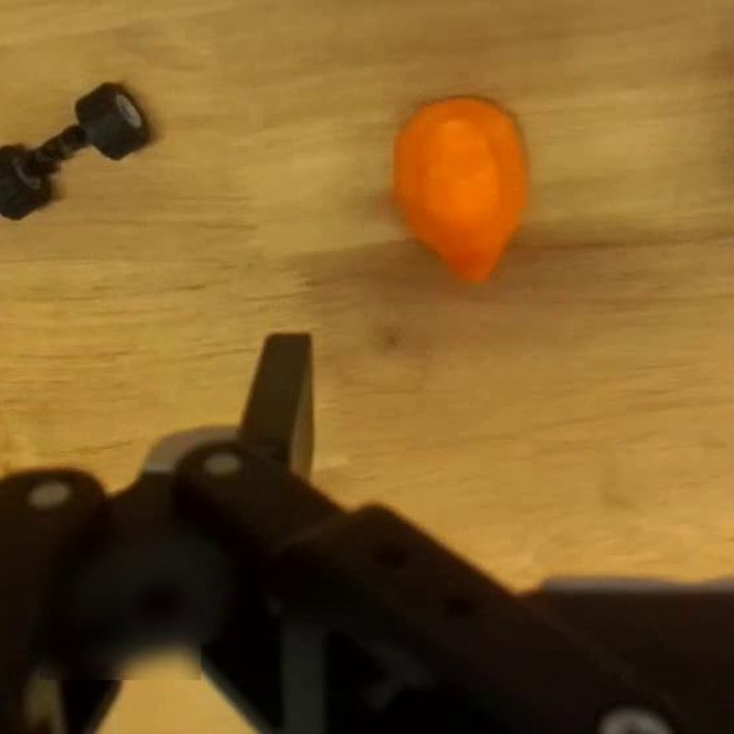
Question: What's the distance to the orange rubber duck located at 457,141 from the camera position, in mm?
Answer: 260 mm

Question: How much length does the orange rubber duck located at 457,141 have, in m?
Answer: 0.051 m

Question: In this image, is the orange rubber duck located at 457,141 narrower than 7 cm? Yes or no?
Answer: Yes

